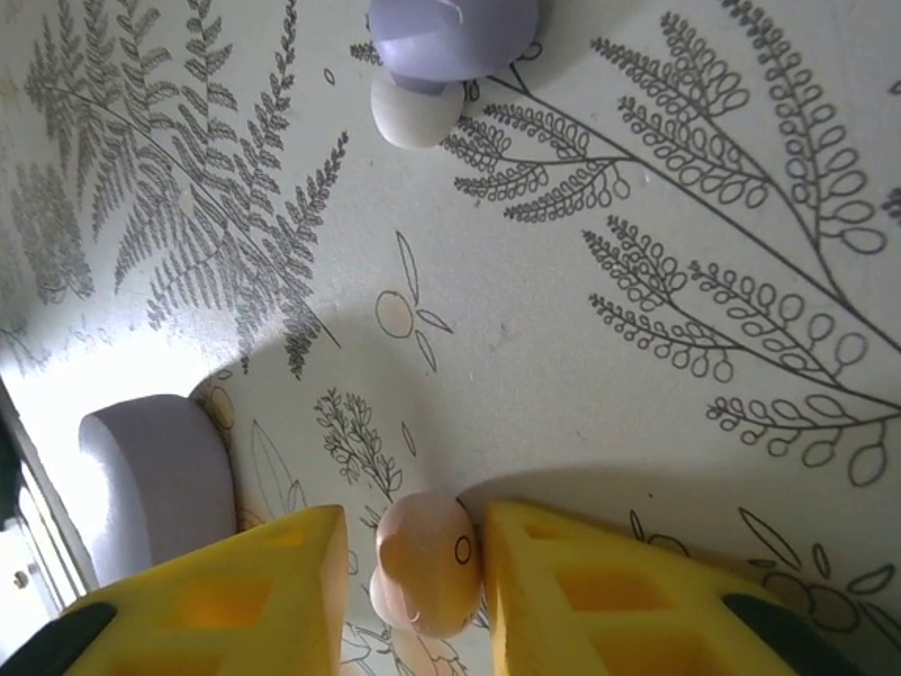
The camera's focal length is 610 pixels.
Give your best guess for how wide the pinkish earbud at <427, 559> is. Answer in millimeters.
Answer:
About 16 millimeters.
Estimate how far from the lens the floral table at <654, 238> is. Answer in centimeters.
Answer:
About 7.0 centimeters.
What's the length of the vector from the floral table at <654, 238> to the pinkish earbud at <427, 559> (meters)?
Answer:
About 0.056 meters.
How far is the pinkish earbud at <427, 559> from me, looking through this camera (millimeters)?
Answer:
About 90 millimeters.
